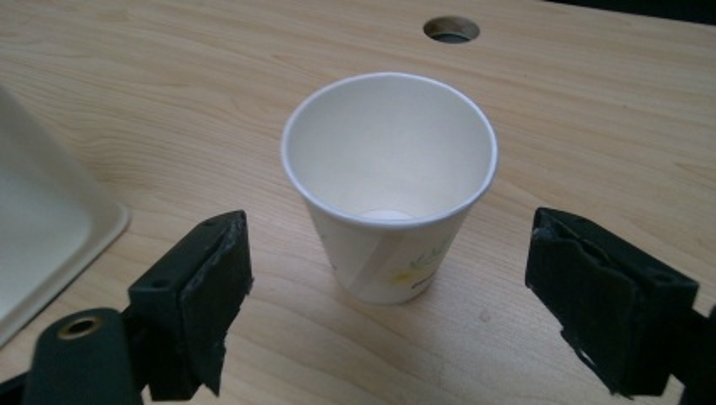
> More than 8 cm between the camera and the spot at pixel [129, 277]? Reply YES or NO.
YES
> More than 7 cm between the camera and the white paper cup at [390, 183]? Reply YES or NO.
YES
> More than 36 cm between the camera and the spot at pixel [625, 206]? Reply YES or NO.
NO
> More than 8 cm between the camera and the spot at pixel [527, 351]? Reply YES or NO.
YES
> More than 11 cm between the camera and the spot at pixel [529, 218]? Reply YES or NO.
YES
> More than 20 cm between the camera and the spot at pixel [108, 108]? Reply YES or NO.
YES
